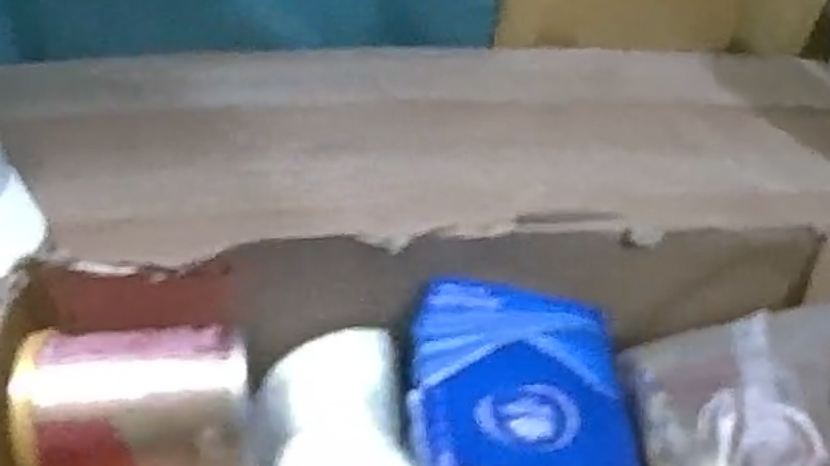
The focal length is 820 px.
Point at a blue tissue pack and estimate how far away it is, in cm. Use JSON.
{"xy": [518, 406], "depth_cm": 20.1}
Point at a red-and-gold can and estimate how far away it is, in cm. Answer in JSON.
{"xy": [127, 432], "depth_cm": 18.1}
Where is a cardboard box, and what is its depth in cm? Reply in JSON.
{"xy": [660, 281], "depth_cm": 25.8}
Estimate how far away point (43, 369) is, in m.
0.180
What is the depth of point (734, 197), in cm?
40.0
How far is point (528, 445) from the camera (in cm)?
19.4
